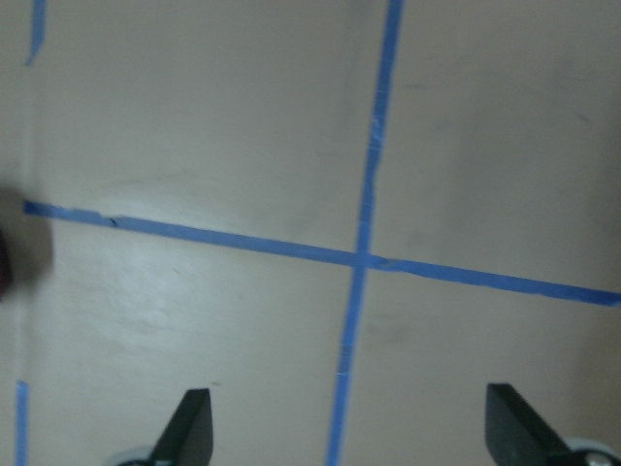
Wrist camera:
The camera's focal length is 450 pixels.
Say the depth of the spot at pixel (419, 132). No need to be exact.
Answer: I'd say 29 cm.
Which of these two is further from the camera: the spot at pixel (209, 421), the spot at pixel (410, 443)?
Answer: The spot at pixel (410, 443) is more distant.
Report the depth value at the spot at pixel (49, 163). No need to be exact.
Answer: I'd estimate 31 cm.
